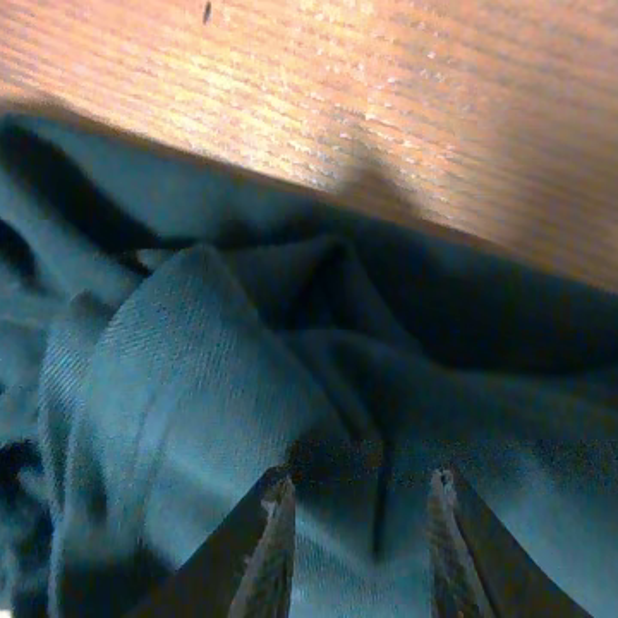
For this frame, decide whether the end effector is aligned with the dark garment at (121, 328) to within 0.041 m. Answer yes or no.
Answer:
No.
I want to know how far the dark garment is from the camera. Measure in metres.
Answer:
0.122 m.
